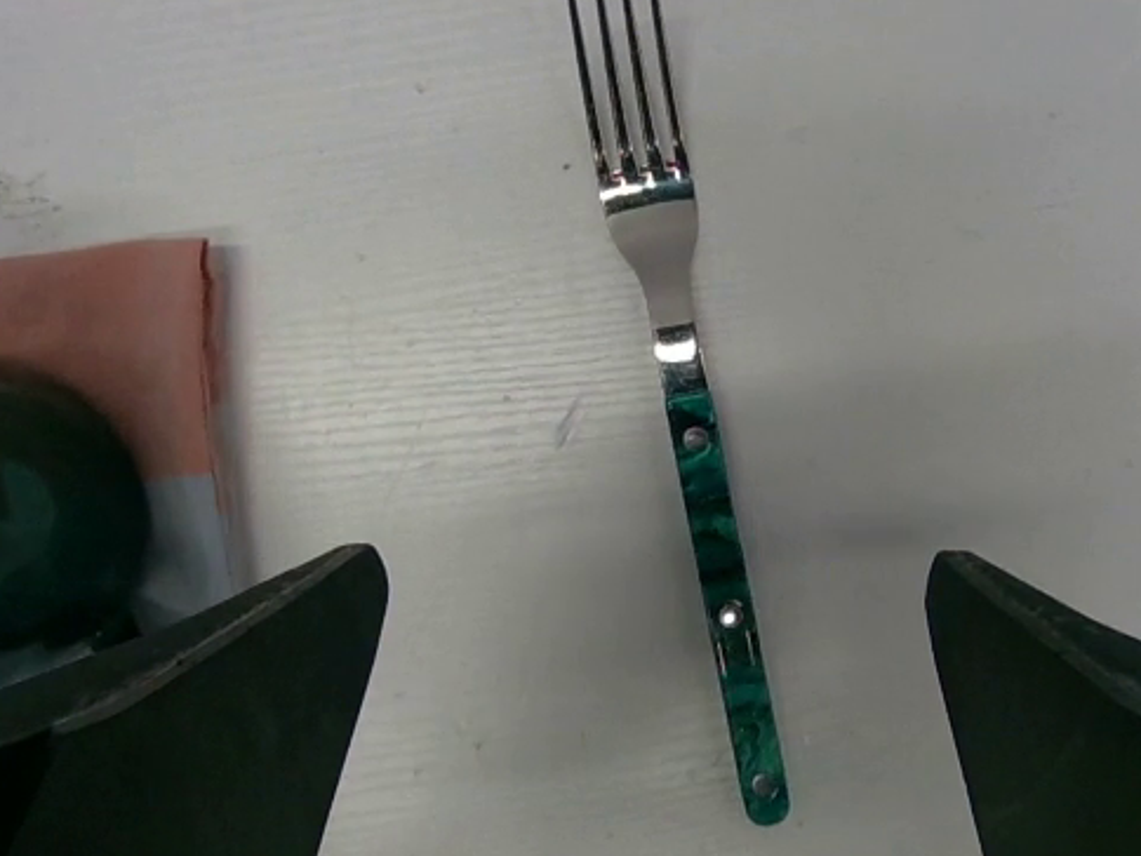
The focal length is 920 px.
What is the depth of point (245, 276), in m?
0.235
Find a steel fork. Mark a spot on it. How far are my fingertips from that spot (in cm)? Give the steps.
Where the fingertips would meet: pixel (654, 569), depth ≈ 14.9 cm
Steel fork: pixel (648, 203), depth ≈ 23.7 cm
Forward = object depth − fingertip depth = 23.7 − 14.9 = 8.8 cm
Right of the fingertips ≈ -0.5 cm
Down from the fingertips ≈ -8.4 cm
Total distance = √(forward² + right² + down²) = √(8.8² + (-0.5)² + (-8.4)²) = 12.2 cm
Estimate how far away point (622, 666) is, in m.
0.243
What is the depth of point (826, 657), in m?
0.245
